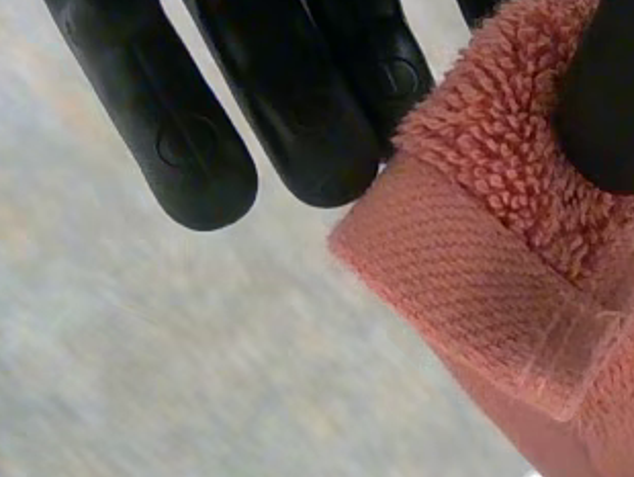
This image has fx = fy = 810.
Q1. Calculate the distance from pixel 350,334 to pixel 176,365.
[1] 13.2 cm [2] 6.0 cm [3] 2.7 cm
A1. [1] 13.2 cm

Q2. Pixel 268,252 to pixel 50,324, how far?
[1] 11.9 cm [2] 8.5 cm [3] 16.8 cm
A2. [3] 16.8 cm

Q3. the camera and pixel 350,334 less than 30 cm apart?
[1] No [2] Yes
A3. [1] No

Q4. Depth to pixel 446,1, please.
[1] 33.3 cm [2] 62.1 cm
A4. [2] 62.1 cm

Q5. Estimate depth: pixel 268,252.
[1] 29.5 cm [2] 62.4 cm [3] 90.6 cm [4] 42.9 cm
A5. [2] 62.4 cm

Q6. please estimate depth for pixel 230,265
[1] 62.4 cm [2] 94.1 cm
A6. [1] 62.4 cm

